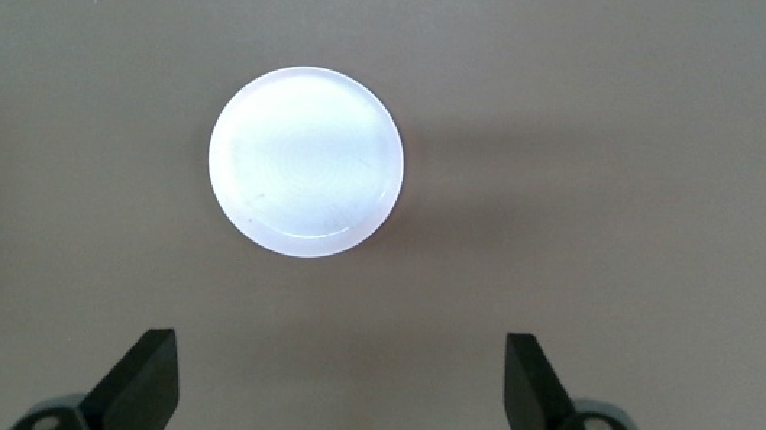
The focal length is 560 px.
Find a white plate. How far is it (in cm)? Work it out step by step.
Position in the image: (307, 161)
Endpoints: (237, 93), (374, 229)
Size in pixels = sqrt((374 - 237)^2 + (229 - 93)^2) = 193 px
Physical size: about 18.3 cm
Distance from the camera = focal length * physical size / size in pixels = 560 * 18.3 / 193 = 53.1 cm
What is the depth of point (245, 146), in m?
0.544
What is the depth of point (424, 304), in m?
0.574
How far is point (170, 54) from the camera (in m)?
0.535
